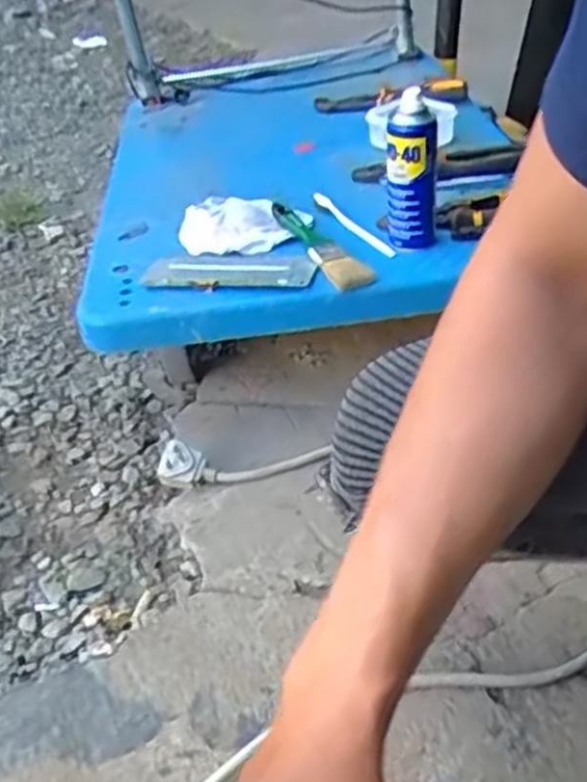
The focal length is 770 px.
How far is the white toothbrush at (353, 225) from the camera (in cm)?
89.2
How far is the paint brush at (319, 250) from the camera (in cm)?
84.3
